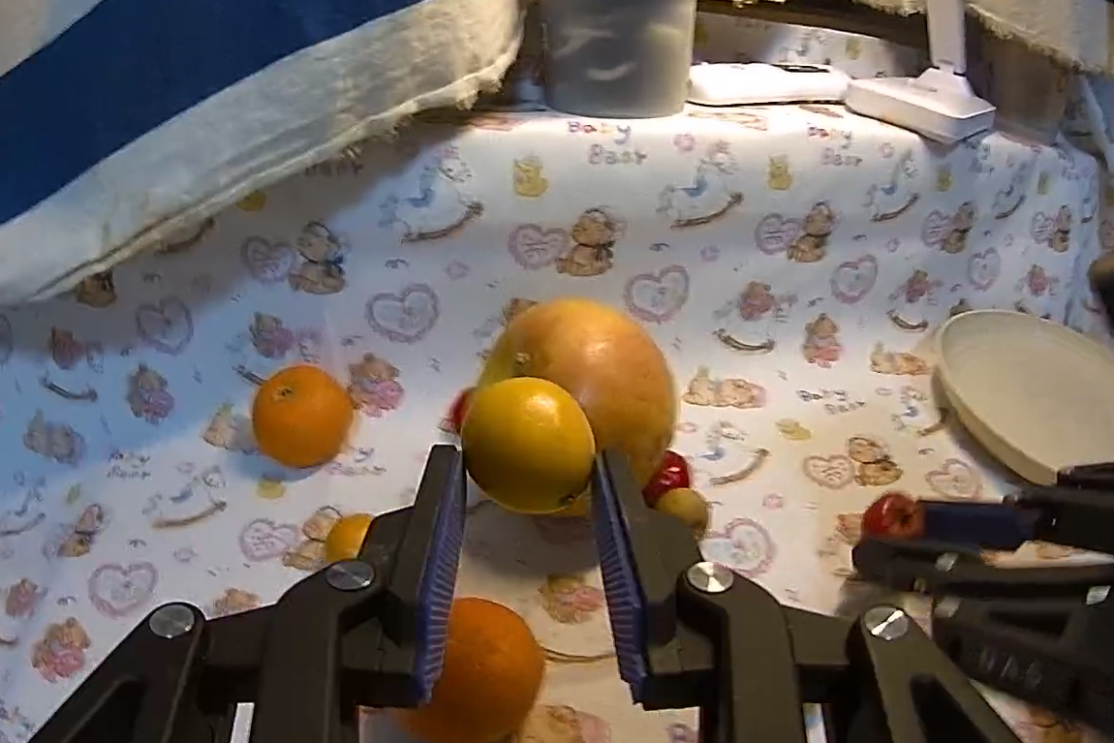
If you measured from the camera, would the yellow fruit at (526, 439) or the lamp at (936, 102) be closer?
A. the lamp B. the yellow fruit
B
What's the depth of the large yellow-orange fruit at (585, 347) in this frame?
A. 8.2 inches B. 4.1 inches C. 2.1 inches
A
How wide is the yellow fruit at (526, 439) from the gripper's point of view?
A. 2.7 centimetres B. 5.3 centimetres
A
